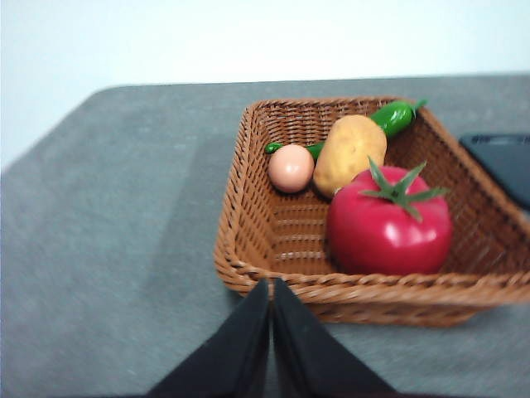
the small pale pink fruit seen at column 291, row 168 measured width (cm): 4
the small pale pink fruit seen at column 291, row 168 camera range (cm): 34
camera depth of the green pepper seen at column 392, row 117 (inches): 15
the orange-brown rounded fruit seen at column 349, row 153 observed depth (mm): 314
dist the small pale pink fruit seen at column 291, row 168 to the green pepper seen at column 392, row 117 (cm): 13
